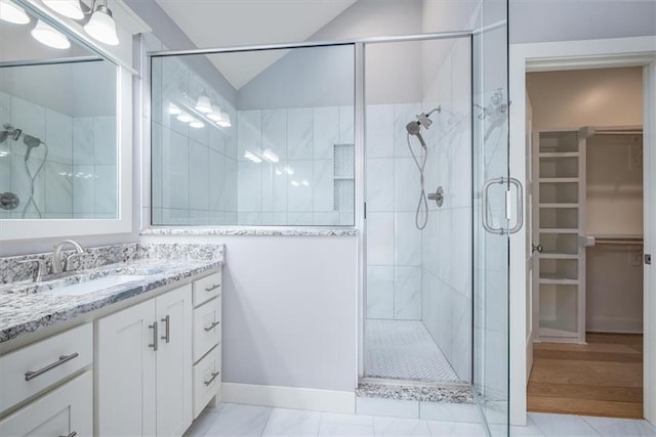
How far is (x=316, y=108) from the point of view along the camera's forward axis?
2.28 meters

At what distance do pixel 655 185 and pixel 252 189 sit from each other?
247cm

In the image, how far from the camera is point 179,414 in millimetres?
1440

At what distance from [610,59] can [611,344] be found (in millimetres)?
2540

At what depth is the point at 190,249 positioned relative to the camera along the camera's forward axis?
1928 millimetres

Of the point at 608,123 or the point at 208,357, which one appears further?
the point at 608,123

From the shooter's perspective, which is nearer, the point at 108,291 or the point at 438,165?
the point at 108,291

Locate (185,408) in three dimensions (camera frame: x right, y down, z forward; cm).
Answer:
(-67, 90, 148)

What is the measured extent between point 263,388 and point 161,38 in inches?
93.4

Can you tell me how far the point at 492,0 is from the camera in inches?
57.5

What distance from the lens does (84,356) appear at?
37.2 inches

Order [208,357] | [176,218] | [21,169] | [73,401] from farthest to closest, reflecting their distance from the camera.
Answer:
[176,218] > [208,357] > [21,169] > [73,401]

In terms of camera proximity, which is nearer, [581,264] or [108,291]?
[108,291]

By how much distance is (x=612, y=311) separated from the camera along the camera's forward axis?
3.18m

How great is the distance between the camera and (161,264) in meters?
1.73

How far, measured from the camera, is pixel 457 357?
2.05m

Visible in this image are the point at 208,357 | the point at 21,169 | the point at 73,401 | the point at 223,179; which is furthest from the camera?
the point at 223,179

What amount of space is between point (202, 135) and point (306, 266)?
142 cm

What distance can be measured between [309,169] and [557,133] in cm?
253

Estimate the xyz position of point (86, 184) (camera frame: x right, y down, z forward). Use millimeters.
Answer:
(-1293, -181, 1689)

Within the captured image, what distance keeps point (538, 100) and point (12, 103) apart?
3.97m

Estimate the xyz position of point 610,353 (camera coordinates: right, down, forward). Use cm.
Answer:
(239, 115, 267)

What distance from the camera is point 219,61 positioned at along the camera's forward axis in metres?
2.25
